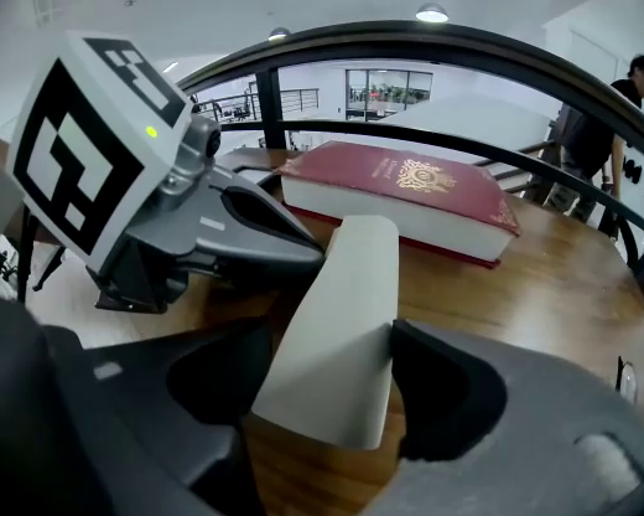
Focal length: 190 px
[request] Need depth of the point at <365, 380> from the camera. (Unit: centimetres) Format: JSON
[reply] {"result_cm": 8.1}
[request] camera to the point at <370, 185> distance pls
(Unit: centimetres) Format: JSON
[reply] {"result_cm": 17.8}
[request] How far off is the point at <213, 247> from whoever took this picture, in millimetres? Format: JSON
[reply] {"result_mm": 84}
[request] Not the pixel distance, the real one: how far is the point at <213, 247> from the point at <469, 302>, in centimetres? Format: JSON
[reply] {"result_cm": 19.2}
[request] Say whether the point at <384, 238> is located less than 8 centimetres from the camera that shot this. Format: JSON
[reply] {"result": false}
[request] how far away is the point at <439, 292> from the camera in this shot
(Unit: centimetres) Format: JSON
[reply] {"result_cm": 14.8}
